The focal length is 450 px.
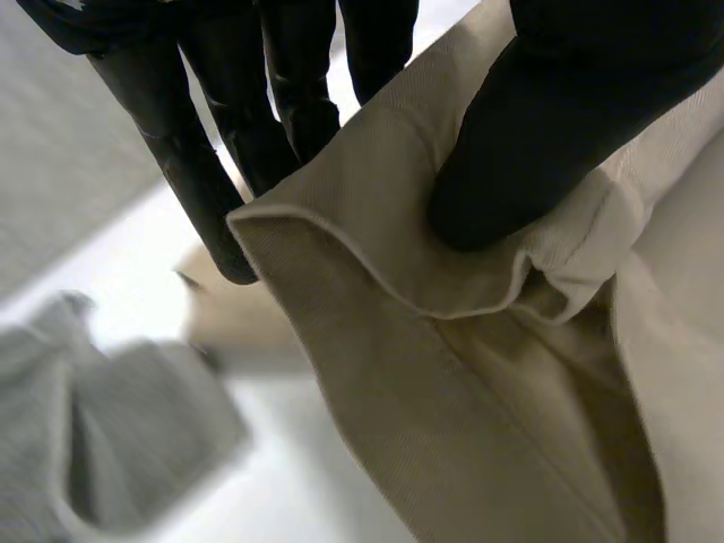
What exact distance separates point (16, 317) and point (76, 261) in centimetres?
9.1

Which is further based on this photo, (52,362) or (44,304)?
(44,304)

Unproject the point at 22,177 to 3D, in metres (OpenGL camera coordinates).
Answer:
(-0.427, 0.123, -0.551)

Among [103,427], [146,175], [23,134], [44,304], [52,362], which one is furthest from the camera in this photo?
[146,175]

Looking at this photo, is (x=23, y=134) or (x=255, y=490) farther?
(x=23, y=134)

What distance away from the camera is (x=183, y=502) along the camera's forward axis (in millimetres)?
211

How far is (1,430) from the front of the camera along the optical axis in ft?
0.801

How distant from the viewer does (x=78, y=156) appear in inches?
22.87

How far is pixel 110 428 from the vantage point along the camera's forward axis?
0.818ft

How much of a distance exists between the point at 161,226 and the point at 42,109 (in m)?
0.224

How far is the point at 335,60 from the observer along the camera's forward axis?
72.0 centimetres

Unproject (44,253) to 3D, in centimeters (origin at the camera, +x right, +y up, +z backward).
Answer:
(-42.6, 2.9, -58.9)

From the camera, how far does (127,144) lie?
2.004 ft

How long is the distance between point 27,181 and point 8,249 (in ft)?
0.299

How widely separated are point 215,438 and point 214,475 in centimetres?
2.1

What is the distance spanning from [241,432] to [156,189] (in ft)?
1.707

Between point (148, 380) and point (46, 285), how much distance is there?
0.396 meters

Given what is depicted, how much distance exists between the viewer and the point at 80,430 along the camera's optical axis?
25.1cm

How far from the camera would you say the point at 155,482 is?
223mm

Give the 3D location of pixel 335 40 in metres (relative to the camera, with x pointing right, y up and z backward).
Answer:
(-0.047, 0.399, -0.748)

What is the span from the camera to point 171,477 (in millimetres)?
222

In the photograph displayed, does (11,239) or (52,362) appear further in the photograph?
(11,239)

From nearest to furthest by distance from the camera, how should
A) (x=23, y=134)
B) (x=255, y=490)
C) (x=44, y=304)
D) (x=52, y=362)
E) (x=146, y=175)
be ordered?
(x=255, y=490)
(x=52, y=362)
(x=44, y=304)
(x=23, y=134)
(x=146, y=175)
